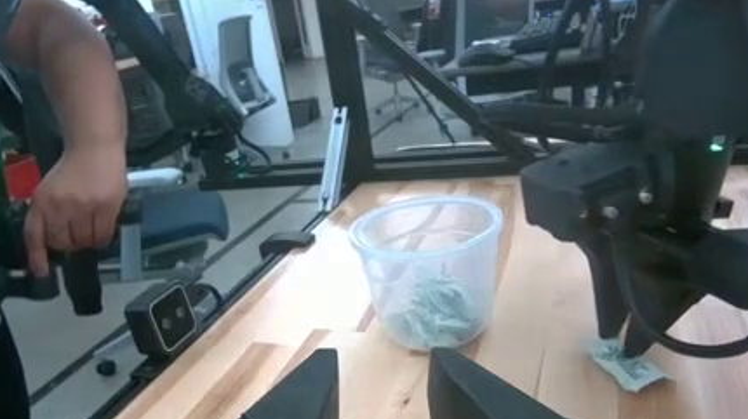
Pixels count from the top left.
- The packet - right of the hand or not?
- yes
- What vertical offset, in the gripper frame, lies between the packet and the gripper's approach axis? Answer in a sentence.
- According to the wrist camera, the packet sits relative to the claw's center line at 4.7 inches down.
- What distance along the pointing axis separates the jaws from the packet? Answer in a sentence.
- The remaining forward travel before the fingers are even with the packet is 7.9 inches.
